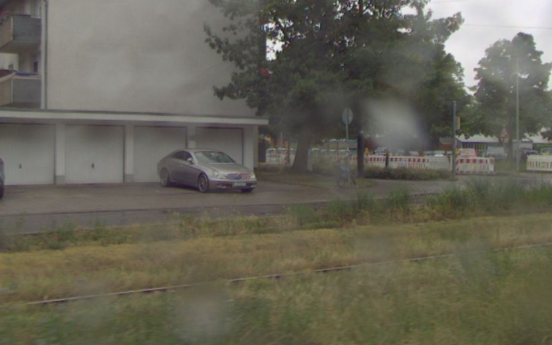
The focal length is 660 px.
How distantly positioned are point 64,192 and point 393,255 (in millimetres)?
12787

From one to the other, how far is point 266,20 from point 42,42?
10.7 metres

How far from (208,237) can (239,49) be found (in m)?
25.2

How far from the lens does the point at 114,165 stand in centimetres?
2509

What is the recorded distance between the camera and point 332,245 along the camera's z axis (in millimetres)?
9860

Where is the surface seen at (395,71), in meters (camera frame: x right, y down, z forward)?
(4.83, -3.98, 27.48)

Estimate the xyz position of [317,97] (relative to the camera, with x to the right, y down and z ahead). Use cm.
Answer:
(153, -276, 2547)

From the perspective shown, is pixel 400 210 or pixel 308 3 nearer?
pixel 400 210

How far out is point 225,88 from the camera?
1205 inches

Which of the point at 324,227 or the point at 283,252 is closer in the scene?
the point at 283,252

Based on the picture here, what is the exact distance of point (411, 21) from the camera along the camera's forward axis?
1136 inches

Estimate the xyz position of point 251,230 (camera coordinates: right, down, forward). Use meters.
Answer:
(-0.46, 0.99, 11.99)

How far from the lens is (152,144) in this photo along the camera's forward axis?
2594cm

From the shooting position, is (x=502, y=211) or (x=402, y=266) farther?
(x=502, y=211)

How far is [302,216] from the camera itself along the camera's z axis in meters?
13.2

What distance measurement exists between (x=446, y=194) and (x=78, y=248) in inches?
373

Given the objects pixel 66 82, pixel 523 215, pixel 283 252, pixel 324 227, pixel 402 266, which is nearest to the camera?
pixel 402 266

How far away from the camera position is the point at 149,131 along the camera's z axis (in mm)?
25807

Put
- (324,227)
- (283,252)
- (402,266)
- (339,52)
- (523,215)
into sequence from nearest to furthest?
1. (402,266)
2. (283,252)
3. (324,227)
4. (523,215)
5. (339,52)

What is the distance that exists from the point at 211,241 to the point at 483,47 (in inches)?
1619

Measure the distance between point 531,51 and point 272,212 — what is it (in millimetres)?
38108

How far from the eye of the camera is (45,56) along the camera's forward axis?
94.5ft

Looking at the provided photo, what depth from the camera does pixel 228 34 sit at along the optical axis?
3430 centimetres
